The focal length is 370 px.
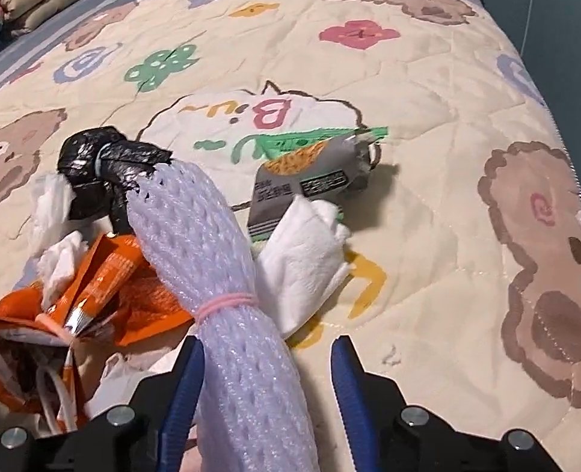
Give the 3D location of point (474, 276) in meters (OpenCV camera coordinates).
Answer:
(0.091, 0.019, 0.165)

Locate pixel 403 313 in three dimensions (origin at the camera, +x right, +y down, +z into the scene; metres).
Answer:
(0.052, 0.035, 0.160)

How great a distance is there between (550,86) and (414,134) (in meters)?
1.16

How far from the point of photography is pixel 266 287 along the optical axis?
0.497 feet

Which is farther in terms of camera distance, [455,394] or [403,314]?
[403,314]

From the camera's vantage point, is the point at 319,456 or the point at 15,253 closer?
the point at 319,456

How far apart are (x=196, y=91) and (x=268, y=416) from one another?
305 millimetres

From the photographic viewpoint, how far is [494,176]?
0.20m

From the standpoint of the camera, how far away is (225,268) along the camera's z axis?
138mm

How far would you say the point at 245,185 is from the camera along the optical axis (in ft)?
0.77

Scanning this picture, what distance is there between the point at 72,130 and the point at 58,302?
264 millimetres

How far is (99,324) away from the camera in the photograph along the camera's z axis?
14.6 centimetres

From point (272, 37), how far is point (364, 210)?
0.921 ft

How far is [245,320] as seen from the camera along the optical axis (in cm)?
12.5

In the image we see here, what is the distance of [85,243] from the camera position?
0.568 feet

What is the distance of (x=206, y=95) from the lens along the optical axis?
31.5cm

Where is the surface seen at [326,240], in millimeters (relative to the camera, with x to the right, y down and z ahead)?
(16, 2, 160)

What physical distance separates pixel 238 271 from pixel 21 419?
151mm

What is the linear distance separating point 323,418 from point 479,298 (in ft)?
0.30

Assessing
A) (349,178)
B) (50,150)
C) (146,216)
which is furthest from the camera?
(50,150)

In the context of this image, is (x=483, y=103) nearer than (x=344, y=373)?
No

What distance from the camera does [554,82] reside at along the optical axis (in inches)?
36.10

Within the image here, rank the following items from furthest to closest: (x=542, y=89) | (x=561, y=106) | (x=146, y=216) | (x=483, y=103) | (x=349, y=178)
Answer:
(x=542, y=89) → (x=561, y=106) → (x=483, y=103) → (x=349, y=178) → (x=146, y=216)
